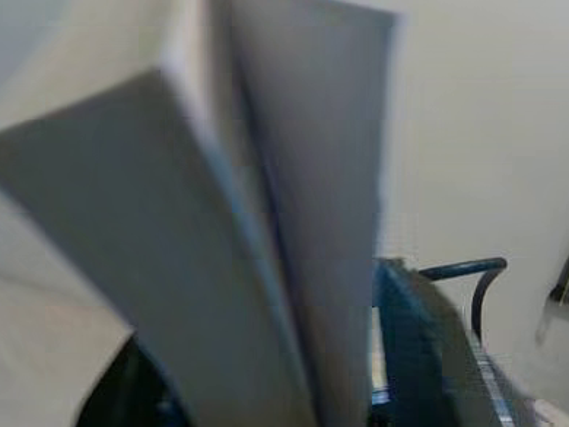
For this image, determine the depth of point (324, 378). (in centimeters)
8.2 cm

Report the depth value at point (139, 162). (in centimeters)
6.0 cm

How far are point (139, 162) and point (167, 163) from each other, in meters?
0.003 m

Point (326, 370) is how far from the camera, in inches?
3.2 in

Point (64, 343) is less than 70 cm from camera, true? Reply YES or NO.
NO

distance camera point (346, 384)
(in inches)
3.2 in

